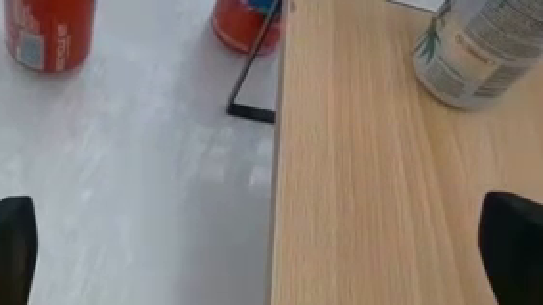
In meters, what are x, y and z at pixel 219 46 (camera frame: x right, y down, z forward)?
(-0.045, -0.090, 0.528)

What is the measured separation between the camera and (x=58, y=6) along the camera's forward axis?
393 mm

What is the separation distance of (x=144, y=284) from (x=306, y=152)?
0.529 feet

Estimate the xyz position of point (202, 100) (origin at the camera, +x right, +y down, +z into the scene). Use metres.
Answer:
(-0.056, -0.042, 0.496)

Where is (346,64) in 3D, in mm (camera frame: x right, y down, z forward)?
(41, -50, 356)

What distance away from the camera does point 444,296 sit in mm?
304

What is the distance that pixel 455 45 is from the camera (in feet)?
1.098

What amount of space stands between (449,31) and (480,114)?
0.060 m

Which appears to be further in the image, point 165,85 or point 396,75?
point 165,85

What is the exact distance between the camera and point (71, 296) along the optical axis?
39.1 cm

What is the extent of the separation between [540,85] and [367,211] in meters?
0.160

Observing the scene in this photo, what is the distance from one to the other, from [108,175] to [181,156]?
5.7 cm

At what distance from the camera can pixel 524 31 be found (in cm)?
31.1

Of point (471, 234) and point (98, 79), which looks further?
point (98, 79)

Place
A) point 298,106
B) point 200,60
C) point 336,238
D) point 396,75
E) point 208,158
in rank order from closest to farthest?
1. point 336,238
2. point 298,106
3. point 396,75
4. point 208,158
5. point 200,60

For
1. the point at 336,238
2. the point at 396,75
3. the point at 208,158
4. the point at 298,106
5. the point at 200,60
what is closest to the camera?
the point at 336,238

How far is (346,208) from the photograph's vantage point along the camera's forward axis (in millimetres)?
311

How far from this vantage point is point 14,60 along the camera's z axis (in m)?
0.459

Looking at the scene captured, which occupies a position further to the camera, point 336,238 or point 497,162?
point 497,162

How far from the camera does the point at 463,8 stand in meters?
0.325

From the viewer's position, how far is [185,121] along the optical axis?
0.481 meters

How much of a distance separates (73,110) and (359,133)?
229 mm

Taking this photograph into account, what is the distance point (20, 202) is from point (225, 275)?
34.0 centimetres
